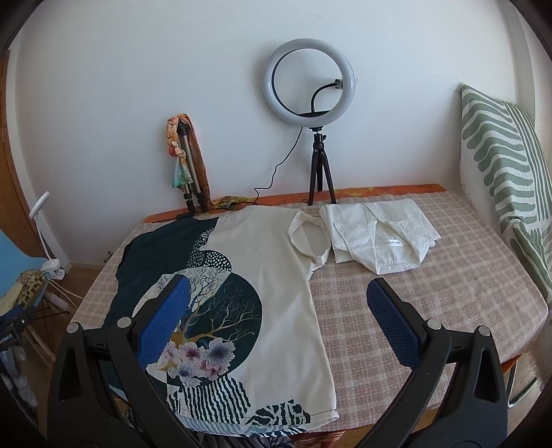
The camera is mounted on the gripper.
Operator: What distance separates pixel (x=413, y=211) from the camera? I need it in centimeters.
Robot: 44.6
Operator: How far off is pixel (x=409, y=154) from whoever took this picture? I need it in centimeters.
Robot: 60.7
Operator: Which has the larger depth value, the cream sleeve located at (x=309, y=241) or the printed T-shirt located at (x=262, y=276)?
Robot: cream sleeve
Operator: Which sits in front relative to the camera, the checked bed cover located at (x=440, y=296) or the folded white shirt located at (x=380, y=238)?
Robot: checked bed cover
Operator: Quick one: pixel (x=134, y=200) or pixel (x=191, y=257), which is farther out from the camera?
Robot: pixel (x=134, y=200)
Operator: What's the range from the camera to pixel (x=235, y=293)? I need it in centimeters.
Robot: 38.0
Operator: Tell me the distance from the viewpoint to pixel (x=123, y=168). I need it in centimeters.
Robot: 66.8
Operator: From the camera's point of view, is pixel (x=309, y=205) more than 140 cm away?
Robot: no
